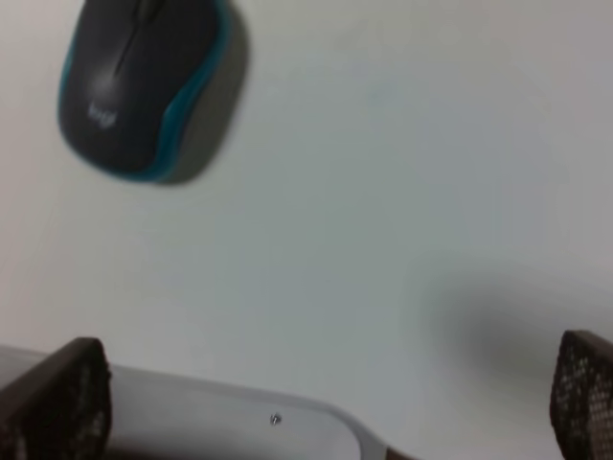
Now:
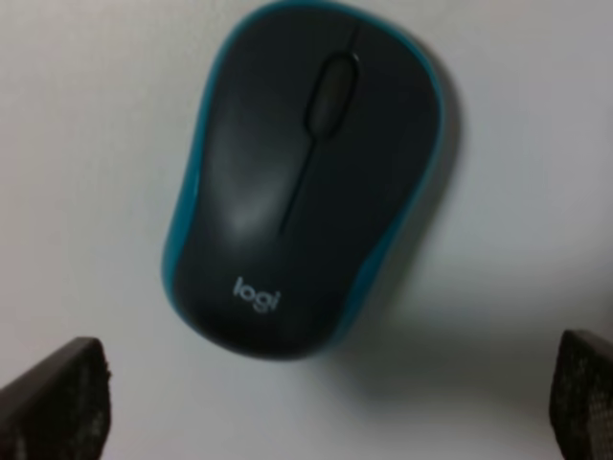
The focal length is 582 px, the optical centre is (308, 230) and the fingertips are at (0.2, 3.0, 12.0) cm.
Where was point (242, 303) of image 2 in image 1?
[94, 121]
